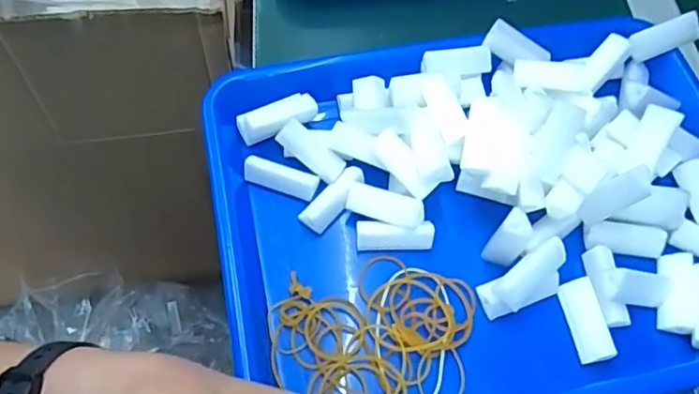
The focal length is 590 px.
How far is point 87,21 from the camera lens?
1.671 feet

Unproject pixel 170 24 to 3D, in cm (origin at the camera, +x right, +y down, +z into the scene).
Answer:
(-16.0, -15.4, 52.5)

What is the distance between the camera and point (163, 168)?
2.324 feet

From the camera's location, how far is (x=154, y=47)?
54.6 centimetres

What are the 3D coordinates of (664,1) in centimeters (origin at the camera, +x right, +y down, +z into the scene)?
(25.4, -15.7, 47.3)

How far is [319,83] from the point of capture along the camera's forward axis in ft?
1.290

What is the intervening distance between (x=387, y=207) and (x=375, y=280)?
4.3cm

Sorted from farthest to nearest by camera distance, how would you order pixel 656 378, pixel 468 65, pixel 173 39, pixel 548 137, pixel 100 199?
pixel 100 199, pixel 173 39, pixel 468 65, pixel 548 137, pixel 656 378

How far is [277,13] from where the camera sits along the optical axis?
0.459 m

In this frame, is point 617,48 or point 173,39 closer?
point 617,48

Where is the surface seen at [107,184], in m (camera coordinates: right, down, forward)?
(-0.293, -0.015, 0.710)

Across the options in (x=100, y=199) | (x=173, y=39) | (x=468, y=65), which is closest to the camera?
(x=468, y=65)

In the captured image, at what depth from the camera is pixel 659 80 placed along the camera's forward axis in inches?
16.51

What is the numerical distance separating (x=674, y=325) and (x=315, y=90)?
261 millimetres

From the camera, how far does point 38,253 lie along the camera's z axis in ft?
2.574

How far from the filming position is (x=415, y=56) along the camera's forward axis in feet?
1.291

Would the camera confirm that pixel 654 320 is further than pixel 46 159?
No

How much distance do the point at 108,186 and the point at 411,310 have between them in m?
0.505

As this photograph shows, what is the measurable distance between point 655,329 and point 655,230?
0.197ft

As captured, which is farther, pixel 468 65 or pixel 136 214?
pixel 136 214

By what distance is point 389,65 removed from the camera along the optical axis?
0.391 metres

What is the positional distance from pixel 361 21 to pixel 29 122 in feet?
1.212

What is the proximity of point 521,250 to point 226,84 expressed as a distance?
0.211 meters
